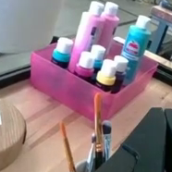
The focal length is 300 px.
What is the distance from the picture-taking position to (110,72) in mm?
536

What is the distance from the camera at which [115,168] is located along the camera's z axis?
0.065 meters

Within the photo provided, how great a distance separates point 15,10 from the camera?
28.8cm

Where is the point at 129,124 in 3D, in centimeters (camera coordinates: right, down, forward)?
(8.5, 7.3, 56.7)

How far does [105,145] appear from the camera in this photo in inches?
11.48

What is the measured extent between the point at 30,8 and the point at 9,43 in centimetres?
3.9

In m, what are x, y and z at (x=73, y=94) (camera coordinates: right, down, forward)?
(-0.019, 0.014, 0.548)

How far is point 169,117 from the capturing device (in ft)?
0.304

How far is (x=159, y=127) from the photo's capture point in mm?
85

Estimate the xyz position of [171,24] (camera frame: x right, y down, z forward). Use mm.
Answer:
(528, -378, 1773)

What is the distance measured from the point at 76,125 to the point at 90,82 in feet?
0.273

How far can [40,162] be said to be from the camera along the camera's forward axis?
1.410ft

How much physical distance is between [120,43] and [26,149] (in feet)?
1.287

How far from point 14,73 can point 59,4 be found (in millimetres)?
287

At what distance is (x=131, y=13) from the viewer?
444.7 centimetres

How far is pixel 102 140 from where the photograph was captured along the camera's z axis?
0.289 meters

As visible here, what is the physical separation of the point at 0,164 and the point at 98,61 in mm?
260

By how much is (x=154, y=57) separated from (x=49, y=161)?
58.8 centimetres
